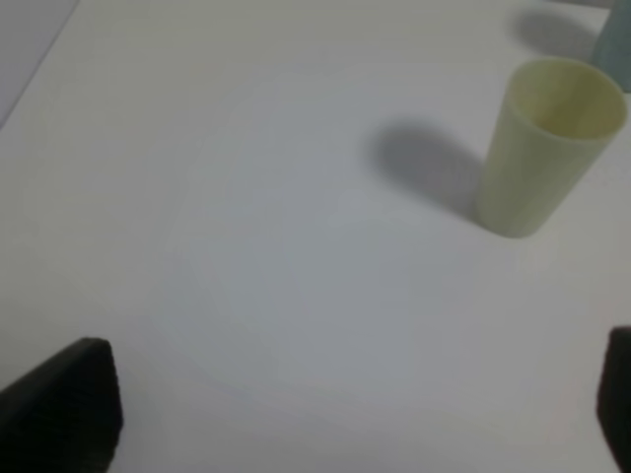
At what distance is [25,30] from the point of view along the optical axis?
464 mm

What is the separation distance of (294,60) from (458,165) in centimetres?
16.6

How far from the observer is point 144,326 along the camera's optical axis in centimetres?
33.1

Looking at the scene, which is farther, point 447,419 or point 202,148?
point 202,148

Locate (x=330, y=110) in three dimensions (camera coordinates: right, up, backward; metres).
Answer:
(0.007, 0.098, -0.458)

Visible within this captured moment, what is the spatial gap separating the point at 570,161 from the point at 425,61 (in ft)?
0.74

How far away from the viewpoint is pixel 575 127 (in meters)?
0.34

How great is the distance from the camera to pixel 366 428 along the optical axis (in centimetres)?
30.5

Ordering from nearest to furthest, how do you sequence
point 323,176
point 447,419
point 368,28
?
1. point 447,419
2. point 323,176
3. point 368,28

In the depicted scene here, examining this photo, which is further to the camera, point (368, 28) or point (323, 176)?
point (368, 28)

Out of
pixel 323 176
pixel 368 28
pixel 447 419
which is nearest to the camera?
pixel 447 419

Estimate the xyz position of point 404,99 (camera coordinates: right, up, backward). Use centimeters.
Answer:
(6.6, 11.0, -47.2)

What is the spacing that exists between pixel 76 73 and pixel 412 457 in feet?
1.22

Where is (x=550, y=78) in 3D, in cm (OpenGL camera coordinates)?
(12.6, 8.8, -33.2)

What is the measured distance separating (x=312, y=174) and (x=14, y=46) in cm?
24.9

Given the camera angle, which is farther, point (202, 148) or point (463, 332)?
point (202, 148)

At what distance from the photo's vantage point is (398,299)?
0.35 meters

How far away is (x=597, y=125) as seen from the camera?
0.33 m

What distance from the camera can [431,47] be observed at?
1.692 feet

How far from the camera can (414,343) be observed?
13.26 inches

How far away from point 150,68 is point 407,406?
32.8 cm

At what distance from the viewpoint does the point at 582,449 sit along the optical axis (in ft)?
1.00

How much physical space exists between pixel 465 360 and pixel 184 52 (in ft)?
1.08
